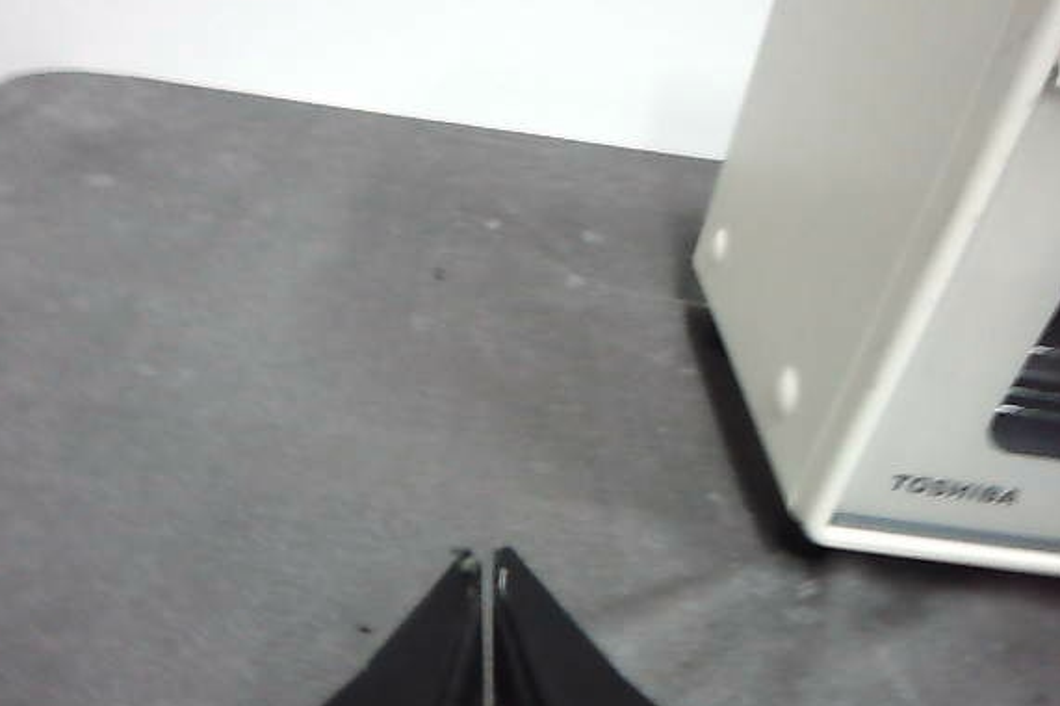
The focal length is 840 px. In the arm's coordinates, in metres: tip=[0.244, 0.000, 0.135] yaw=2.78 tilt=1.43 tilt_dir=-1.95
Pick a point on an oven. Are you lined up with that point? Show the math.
Oven: at (903, 242)
Where the gripper would land if it went straight down: below the image
Offset right in the image ≈ 0.112 m
Offset up in the image ≈ 0.128 m
Image right, in the arm's axes = (cos(yaw), sin(yaw)) = (cos(2.78), sin(2.78)) = (-0.935, 0.354)
Image up, in the arm's axes = (-sin(yaw), cos(yaw)) = (-0.354, -0.935)
Move = offset right * image right + offset up * image up = 0.112 * (-0.935, 0.354) + 0.128 * (-0.354, -0.935) = (-0.150, -0.080) m
Goal = tip + move = (0.244, 0.000) + (-0.150, -0.080) = (0.094, -0.080) m
Distance to move = sqrt((-0.150)^2 + (-0.080)^2) = 0.170 m
Lined up (within 0.02 m)? 0.170 >= 0.02, so no
